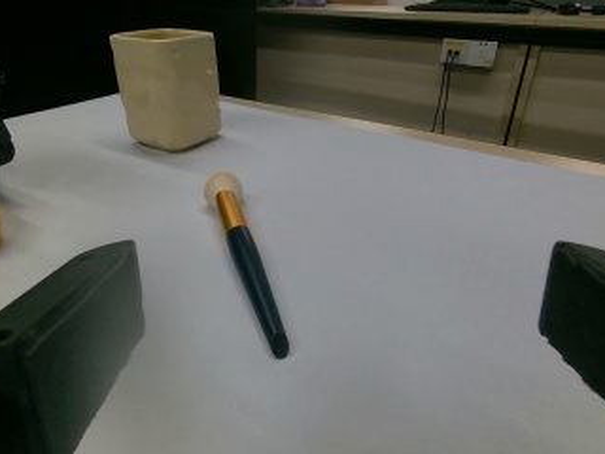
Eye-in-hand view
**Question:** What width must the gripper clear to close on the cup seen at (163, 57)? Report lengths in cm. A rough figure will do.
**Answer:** 10

